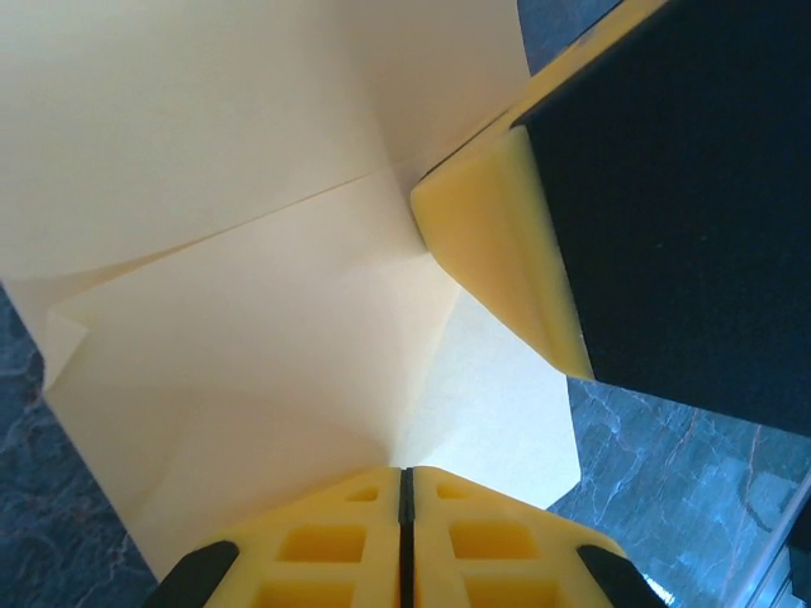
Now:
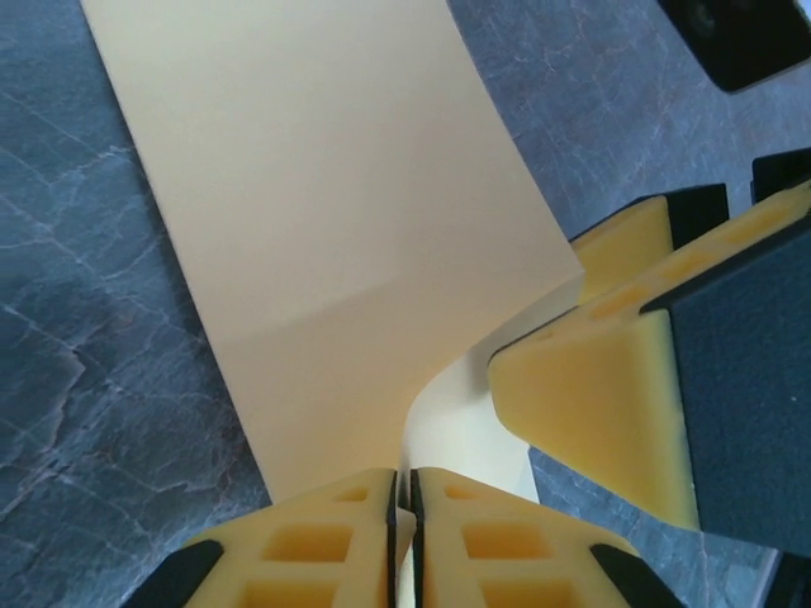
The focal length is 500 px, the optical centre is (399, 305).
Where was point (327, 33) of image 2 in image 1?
out of view
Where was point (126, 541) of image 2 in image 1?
out of view
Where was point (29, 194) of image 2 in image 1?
out of view
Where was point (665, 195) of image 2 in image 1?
moved
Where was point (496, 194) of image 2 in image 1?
out of view
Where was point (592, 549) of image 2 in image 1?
on the gripper
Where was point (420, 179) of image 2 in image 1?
out of view
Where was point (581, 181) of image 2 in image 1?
out of view
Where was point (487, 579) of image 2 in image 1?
on the gripper
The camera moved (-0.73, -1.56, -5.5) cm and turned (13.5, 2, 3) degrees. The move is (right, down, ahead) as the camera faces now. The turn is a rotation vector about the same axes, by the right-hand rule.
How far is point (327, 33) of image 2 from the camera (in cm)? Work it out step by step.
In image 1: out of view, so can't triangulate
Estimated depth ≈ 13.5 cm
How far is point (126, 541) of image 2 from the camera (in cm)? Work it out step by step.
In image 1: out of view, so can't triangulate
Estimated depth ≈ 10.1 cm
